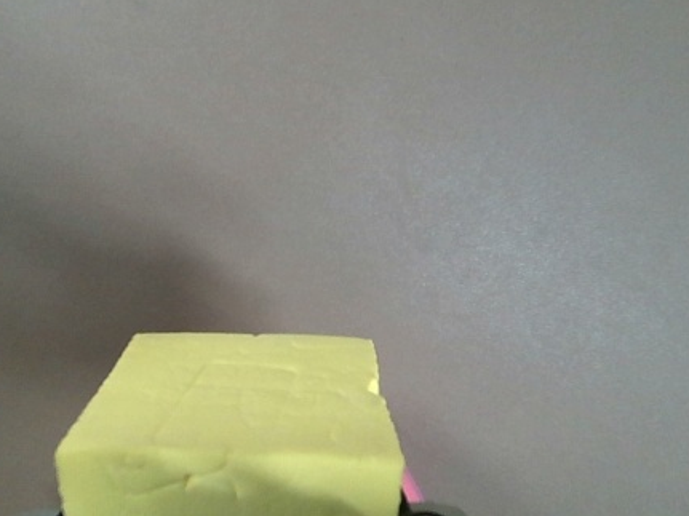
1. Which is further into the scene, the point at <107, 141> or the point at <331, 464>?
The point at <107, 141>.
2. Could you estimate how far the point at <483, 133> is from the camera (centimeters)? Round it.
Depth: 27 cm.
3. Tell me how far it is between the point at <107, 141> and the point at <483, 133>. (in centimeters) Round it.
Close to 16 cm.
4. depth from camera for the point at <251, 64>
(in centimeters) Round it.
Somewhere near 26 cm.
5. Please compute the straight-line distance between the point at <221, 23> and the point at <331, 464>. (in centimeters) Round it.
About 21 cm.
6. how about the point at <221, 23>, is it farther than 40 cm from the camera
no
